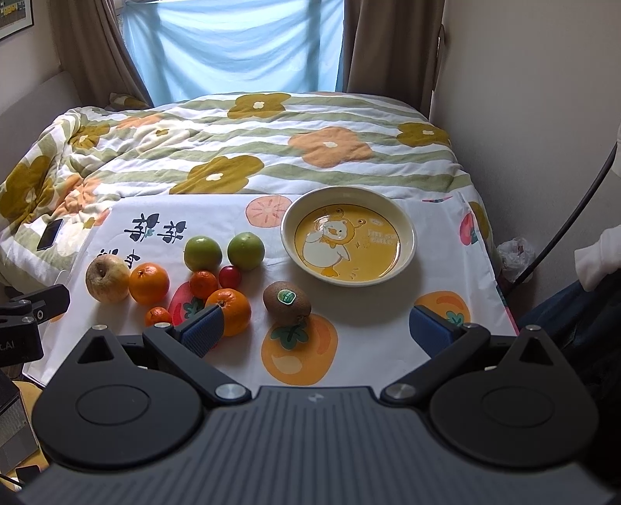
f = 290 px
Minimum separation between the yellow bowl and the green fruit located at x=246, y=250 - 2.9 centimeters
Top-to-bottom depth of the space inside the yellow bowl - 2.8 centimeters
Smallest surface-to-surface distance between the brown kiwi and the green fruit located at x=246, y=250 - 5.3 centimeters
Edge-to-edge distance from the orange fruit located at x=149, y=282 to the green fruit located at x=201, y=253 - 3.0 centimeters
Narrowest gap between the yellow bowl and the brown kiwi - 3.6 centimeters
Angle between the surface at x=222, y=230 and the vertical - 90 degrees
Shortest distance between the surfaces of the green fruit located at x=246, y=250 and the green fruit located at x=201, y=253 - 0.9 centimeters
